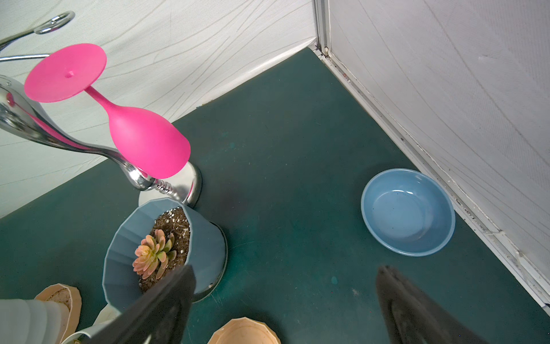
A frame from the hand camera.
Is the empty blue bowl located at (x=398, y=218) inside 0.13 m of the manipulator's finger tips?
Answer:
No
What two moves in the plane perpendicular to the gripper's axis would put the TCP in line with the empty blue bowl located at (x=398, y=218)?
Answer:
Right: 0.191 m / down: 0.117 m
